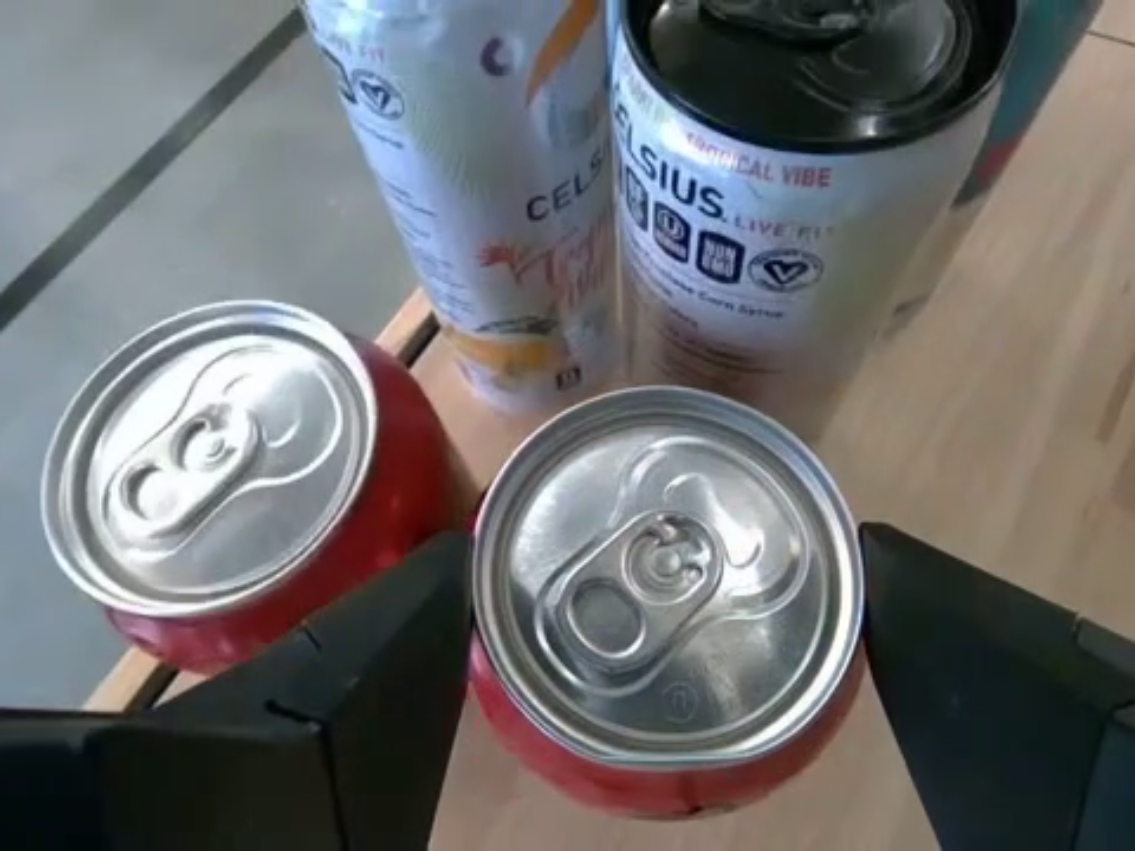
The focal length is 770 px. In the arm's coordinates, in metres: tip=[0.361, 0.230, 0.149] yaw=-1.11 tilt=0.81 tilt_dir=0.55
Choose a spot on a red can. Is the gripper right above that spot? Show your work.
Red can: at (663, 589)
Where the gripper would land: (669, 566)
Gap right in the image: about -0.001 m
Gap up in the image: about -0.006 m
Image right, in the arm's axes = (cos(yaw), sin(yaw)) = (cos(-1.11), sin(-1.11)) = (0.445, -0.896)
Image up, in the arm's axes = (-sin(yaw), cos(yaw)) = (0.896, 0.445)
Move = gap right * image right + gap up * image up = -0.001 * (0.445, -0.896) + (-0.006) * (0.896, 0.445) = (-0.006, -0.002) m
Target = tip + move = (0.361, 0.230) + (-0.006, -0.002) = (0.355, 0.228) m
Length of the move = sqrt((-0.006)^2 + (-0.002)^2) = 0.006 m
Lined up (within 0.02 m)? 0.006 < 0.02, so yes
